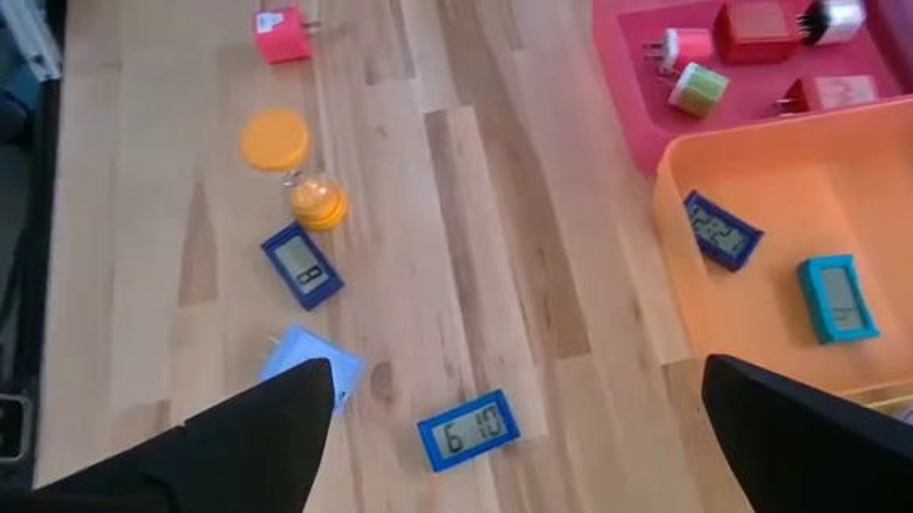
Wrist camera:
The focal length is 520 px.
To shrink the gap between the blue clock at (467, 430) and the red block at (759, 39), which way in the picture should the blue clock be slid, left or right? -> right
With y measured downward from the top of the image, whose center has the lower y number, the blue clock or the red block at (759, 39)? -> the red block
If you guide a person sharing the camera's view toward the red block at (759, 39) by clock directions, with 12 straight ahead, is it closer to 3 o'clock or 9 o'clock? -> 3 o'clock
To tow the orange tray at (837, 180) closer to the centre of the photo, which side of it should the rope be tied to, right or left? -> left
